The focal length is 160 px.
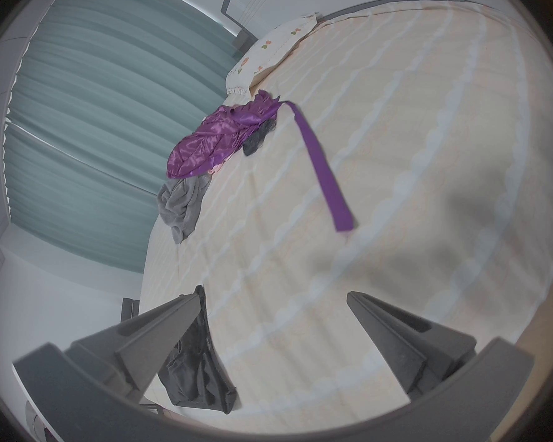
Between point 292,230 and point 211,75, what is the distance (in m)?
1.586

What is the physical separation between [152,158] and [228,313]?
1688 mm

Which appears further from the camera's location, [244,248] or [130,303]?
[130,303]

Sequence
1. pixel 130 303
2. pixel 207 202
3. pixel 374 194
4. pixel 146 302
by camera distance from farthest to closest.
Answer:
pixel 130 303 > pixel 146 302 > pixel 207 202 > pixel 374 194

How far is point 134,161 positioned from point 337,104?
1793 mm

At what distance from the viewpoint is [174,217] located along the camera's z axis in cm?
40.6

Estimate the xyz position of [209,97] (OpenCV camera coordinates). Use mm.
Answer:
(-575, -1073, 1126)

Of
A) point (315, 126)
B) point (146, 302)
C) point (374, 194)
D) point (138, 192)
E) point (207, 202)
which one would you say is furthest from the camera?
point (138, 192)

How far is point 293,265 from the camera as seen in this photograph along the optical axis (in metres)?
0.163

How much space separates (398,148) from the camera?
119 mm

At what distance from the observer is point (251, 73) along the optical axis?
0.456 m

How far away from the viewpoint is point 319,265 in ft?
0.470

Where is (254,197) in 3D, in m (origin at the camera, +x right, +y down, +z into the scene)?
(-0.034, -0.036, 0.250)

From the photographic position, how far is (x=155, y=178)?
4.488 feet

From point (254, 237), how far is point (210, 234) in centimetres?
14.7

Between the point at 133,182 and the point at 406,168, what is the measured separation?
1.987m

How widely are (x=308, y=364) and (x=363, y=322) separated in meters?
0.084

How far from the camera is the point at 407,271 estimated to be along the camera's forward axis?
0.093m

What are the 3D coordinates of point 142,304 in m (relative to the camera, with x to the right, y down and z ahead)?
(-0.857, 0.551, 0.778)

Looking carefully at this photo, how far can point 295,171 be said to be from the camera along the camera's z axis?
0.206 metres

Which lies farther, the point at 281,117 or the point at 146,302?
the point at 146,302

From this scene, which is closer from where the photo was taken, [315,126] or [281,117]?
[315,126]

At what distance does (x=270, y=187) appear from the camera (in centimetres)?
23.3
